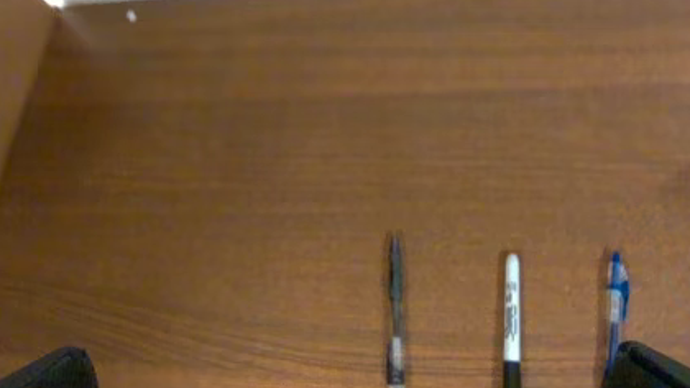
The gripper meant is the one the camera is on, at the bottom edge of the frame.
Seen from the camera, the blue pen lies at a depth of 16.7 inches.
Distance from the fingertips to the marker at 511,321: 14.2 inches.
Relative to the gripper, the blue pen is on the right.
